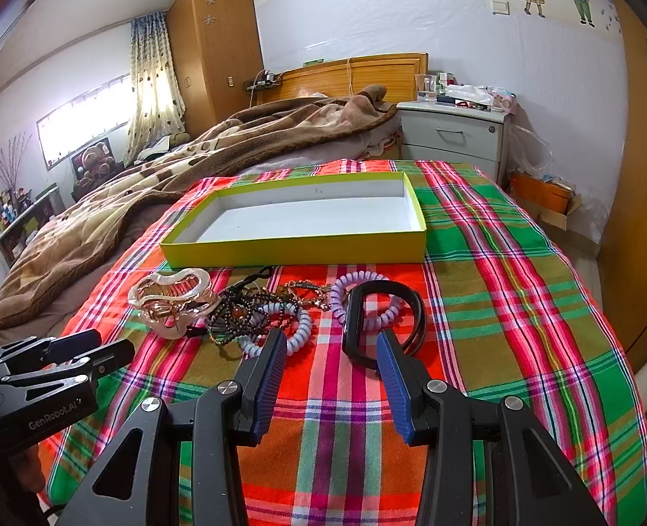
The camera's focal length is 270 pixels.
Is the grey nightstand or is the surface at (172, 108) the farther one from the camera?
the surface at (172, 108)
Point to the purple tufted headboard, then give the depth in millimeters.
purple tufted headboard not visible
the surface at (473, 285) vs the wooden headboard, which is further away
the wooden headboard
